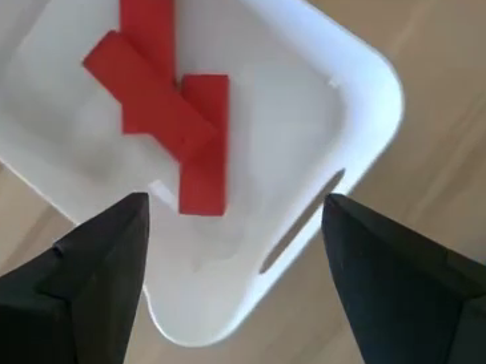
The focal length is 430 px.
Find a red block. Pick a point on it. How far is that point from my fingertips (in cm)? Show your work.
Where the fingertips would meet: pixel (244, 216), depth ≈ 11.0 cm
Red block: pixel (205, 89), depth ≈ 23.2 cm
Forward = object depth − fingertip depth = 23.2 − 11.0 = 12.2 cm
Right of the fingertips ≈ -0.9 cm
Down from the fingertips ≈ -4.6 cm
Distance = √(forward² + right² + down²) = √(12.2² + (-0.9)² + (-4.6)²) = 13.1 cm
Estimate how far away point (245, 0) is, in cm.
21.7
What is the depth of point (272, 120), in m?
0.243
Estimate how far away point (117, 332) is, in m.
0.078
